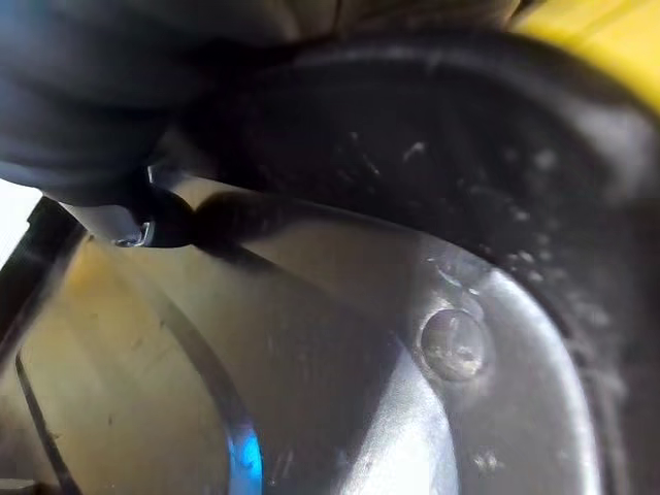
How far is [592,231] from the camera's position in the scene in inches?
1.83

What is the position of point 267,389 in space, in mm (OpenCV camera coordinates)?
(-11, 30, 77)

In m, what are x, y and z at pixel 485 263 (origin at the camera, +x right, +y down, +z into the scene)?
(0.032, 0.000, 0.060)

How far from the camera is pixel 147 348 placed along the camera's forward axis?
10.6cm

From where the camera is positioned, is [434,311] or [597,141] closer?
[597,141]

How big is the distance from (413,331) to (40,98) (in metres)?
0.07

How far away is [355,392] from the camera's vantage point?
66 millimetres

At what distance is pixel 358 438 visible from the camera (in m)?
0.07

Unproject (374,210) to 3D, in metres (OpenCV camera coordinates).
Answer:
(0.013, -0.012, 0.072)

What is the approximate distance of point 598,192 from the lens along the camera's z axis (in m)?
0.04

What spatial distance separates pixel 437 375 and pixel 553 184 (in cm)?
3.7

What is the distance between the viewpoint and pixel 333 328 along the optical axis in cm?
7.2

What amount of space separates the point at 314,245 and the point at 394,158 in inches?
1.13

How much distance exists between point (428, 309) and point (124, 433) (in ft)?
0.33

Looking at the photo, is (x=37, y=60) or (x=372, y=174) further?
(x=372, y=174)

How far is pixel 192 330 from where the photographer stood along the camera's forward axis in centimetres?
9.6

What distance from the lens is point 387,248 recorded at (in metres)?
0.07

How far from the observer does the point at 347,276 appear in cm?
7.3

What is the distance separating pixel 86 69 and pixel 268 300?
5.6cm

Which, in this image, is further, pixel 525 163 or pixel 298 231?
pixel 298 231
